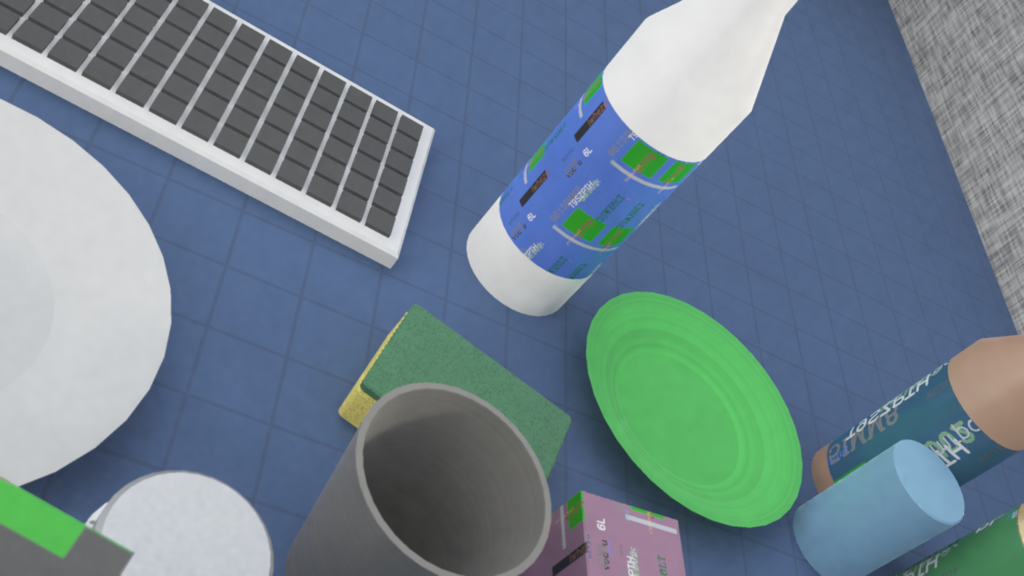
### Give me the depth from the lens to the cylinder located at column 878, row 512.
64.5 cm

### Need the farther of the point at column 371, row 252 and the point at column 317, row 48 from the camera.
The point at column 317, row 48

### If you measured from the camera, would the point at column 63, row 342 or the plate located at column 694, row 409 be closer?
The point at column 63, row 342

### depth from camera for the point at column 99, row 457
47.0 cm

